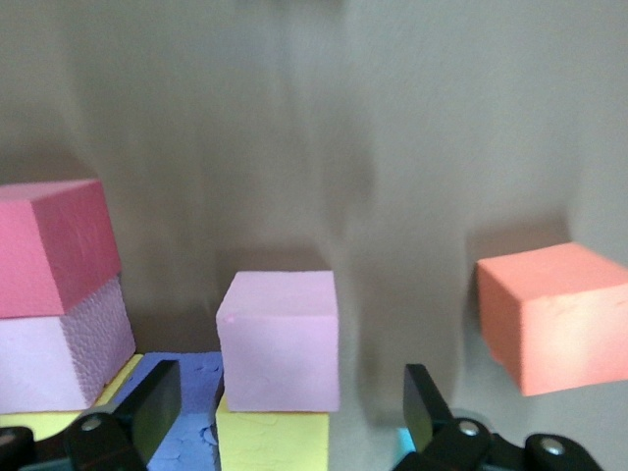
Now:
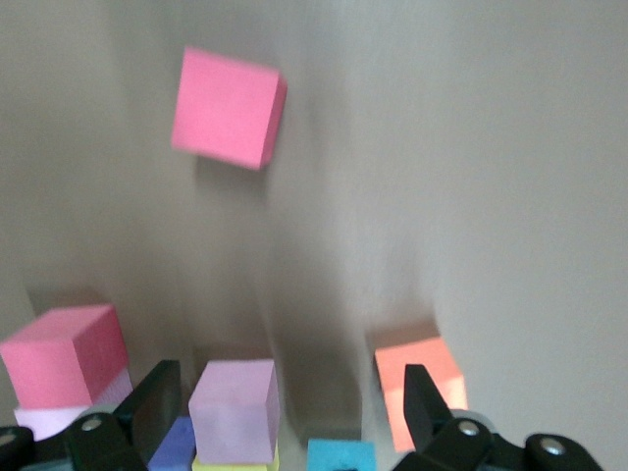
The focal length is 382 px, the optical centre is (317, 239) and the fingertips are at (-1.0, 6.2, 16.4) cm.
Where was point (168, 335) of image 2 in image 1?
[178, 231]
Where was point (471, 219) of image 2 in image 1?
out of view
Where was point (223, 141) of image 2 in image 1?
out of view
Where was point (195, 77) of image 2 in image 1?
out of view
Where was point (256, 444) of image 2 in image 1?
[315, 381]
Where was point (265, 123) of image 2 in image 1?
out of view
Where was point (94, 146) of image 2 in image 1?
out of view
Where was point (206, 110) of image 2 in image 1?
out of view
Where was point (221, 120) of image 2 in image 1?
out of view
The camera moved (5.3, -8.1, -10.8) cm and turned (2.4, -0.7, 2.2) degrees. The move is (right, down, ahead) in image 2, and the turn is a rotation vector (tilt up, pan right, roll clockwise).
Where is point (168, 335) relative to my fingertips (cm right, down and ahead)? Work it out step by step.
Same point in image 1: (178, 231)
Lens distortion: small
With the camera's turn undone = (178, 231) rotated by (-2.4, 0.7, -2.2) degrees = (183, 252)
Parallax in y = 252 - 335 = -83 px
Pixels from centre = 252 - 239 = 13 px
Depth = (focal length * move down - pixels from centre * move ahead) / parallax = (382 * (-8.1) - 13 * (-10.8)) / (-83) = (-3094.2 - (-140.4)) / (-83) = -2953.8 / (-83) = 35.6 cm
Right of the camera = (x - centre x) * depth / focal length = (168 - 317) * 35.6 / 382 = -13.9 cm
Down from the camera = (y - centre y) * depth / focal length = (335 - 239) * 35.6 / 382 = 8.9 cm
From the fingertips = (right, down, depth) - fingertips = (-13.9, 8.9, 35.6) - (-1.0, 6.2, 16.4) = (-12.9, 2.7, 19.2) cm
Between the fingers? no
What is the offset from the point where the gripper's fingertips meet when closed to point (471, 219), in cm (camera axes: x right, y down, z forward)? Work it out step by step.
Same point in image 1: out of view, so can't triangulate
Estimated depth ≈ 31.4 cm
Right of the camera ≈ 12.8 cm
Down from the camera ≈ -1.7 cm
From the fingertips = (right, down, depth) - fingertips = (12.8, -1.7, 31.4) - (-1.0, 6.2, 16.4) = (13.8, -7.9, 15.0) cm
Between the fingers? no
